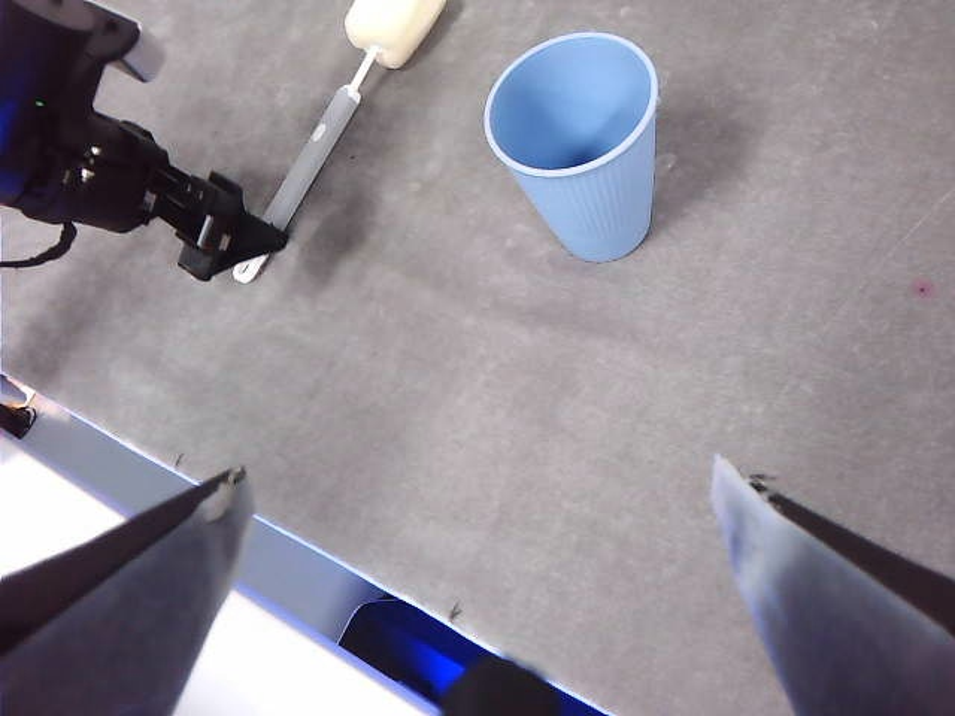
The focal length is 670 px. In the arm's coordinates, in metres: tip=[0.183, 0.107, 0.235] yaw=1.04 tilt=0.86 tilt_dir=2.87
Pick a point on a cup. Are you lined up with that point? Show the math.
Cup: pixel (572, 111)
Where the gripper would land if it went straight down: (615, 604)
Gap right in the image ≈ 0.002 m
Gap up in the image ≈ 0.246 m
Image right, in the arm's axes = (cos(yaw), sin(yaw)) = (cos(1.04), sin(1.04)) = (0.506, 0.862)
Image up, in the arm's axes = (-sin(yaw), cos(yaw)) = (-0.862, 0.506)
Move = gap right · image right + gap up · image up = 0.002 · (0.506, 0.862) + 0.246 · (-0.862, 0.506) = (-0.211, 0.126) m
New position = tip + move = (0.183, 0.107) + (-0.211, 0.126) = (-0.028, 0.233) m
Distance to move = √((-0.211)² + 0.126²) = 0.246 m
Lined up (within 0.02 m)? 0.246 ≥ 0.02, so no
